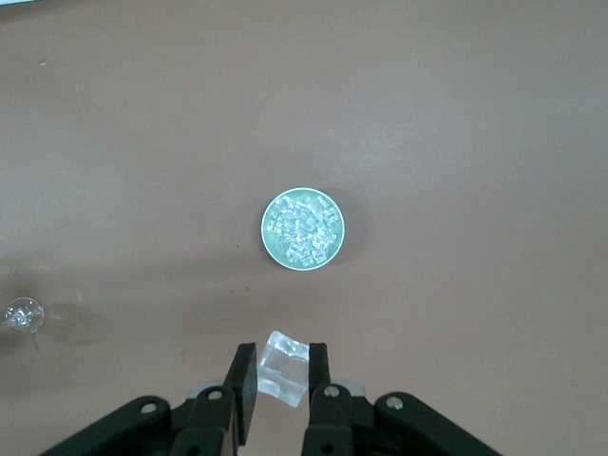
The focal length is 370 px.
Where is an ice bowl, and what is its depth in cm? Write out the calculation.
Location: (303, 228)
Opposite edges: (261, 229), (345, 229)
Span in pixels = 345 - 261 = 84 px
Real span ≈ 13.7 cm
Distance from the camera = focal length · real span / span in pixels = 370 · 13.7 / 84 = 60.3 cm
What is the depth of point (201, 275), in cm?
66.3
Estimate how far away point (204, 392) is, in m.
0.118
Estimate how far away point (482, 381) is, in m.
0.666
